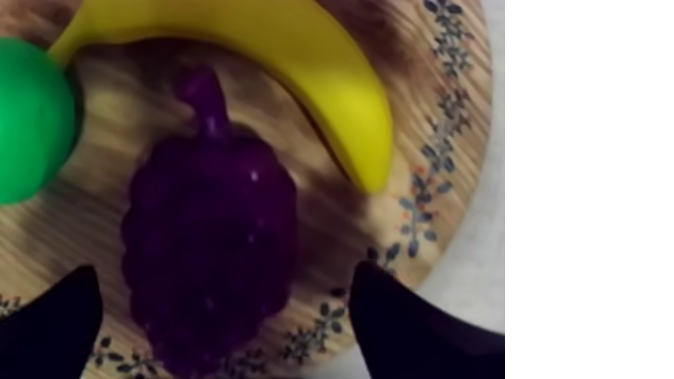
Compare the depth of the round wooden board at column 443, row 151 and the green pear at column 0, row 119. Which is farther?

round wooden board

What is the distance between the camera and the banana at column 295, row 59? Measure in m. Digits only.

0.12

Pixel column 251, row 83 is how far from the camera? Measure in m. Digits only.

0.15

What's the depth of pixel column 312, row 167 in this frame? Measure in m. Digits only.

0.16

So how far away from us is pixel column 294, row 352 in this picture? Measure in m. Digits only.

0.18

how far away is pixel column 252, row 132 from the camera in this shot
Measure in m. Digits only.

0.16

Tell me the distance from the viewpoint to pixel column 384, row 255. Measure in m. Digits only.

0.17

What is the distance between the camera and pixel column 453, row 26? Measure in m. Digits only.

0.14

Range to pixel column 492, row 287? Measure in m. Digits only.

0.18

